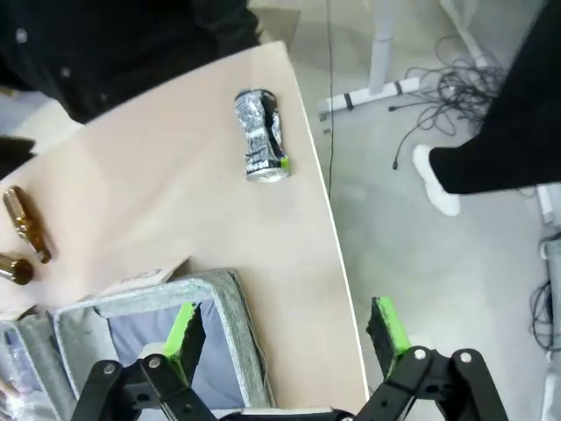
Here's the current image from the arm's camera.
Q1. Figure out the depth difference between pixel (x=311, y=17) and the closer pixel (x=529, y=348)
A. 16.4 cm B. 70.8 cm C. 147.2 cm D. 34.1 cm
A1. D

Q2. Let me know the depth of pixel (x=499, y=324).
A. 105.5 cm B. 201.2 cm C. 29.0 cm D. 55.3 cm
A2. A

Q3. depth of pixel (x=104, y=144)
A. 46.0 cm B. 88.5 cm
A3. A

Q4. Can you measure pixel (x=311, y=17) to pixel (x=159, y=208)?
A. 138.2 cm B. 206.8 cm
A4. A

